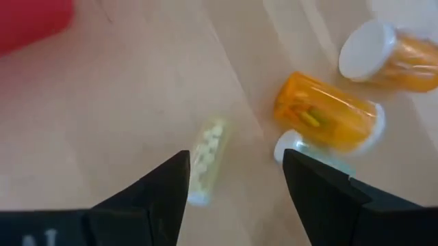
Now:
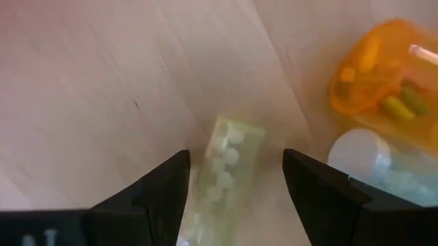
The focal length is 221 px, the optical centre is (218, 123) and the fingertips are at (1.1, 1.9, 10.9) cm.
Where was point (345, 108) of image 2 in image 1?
[281, 117]
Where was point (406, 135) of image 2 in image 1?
[317, 134]
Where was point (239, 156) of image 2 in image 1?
[218, 143]
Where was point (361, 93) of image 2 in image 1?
[288, 109]
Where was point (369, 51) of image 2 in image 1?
[290, 88]
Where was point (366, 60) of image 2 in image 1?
[288, 92]
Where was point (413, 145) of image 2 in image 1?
[323, 141]
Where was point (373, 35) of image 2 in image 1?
[291, 80]
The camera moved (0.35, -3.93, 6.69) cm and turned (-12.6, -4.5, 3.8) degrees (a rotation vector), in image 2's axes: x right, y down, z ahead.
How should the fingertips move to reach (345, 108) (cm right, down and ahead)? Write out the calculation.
Match in image 1: (281, 117)
Lens distortion: small
Without the rotation = (281, 117) rotated by (12.6, 4.5, -3.8) degrees = (301, 61)
Parallax in y = 61 - 108 = -47 px
Pixels from centre = 61 - 123 = -62 px
Depth = (focal length * move down - pixels from centre * move ahead) / parallax = (221 * (-3.93) - (-62) * 6.69) / (-47) = (-868.53 - (-414.78)) / (-47) = -453.75 / (-47) = 9.7 cm
Right of the camera = (x - centre x) * depth / focal length = (345 - 218) * 9.7 / 221 = 5.6 cm
Down from the camera = (y - centre y) * depth / focal length = (108 - 123) * 9.7 / 221 = -0.7 cm
Offset = (right, down, depth) - fingertips = (5.6, -0.7, 9.7) - (1.1, 1.9, 10.9) = (4.5, -2.6, -1.2) cm
If I closed now, would that point be between the fingertips? no
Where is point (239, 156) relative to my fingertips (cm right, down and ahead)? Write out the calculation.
Match in image 1: (218, 143)
Lens distortion: small
Without the rotation = (218, 143) rotated by (12.6, 4.5, -3.8) degrees = (235, 94)
Parallax in y = 94 - 156 = -62 px
Pixels from centre = 94 - 123 = -29 px
Depth = (focal length * move down - pixels from centre * move ahead) / parallax = (221 * (-3.93) - (-29) * 6.69) / (-62) = (-868.53 - (-194.01)) / (-62) = -674.52 / (-62) = 10.9 cm
Right of the camera = (x - centre x) * depth / focal length = (239 - 218) * 10.9 / 221 = 1.0 cm
Down from the camera = (y - centre y) * depth / focal length = (156 - 123) * 10.9 / 221 = 1.6 cm
Offset = (right, down, depth) - fingertips = (1.0, 1.6, 10.9) - (1.1, 1.9, 10.9) = (-0.1, -0.3, 0.0) cm
If I closed now, would that point be between the fingertips? yes
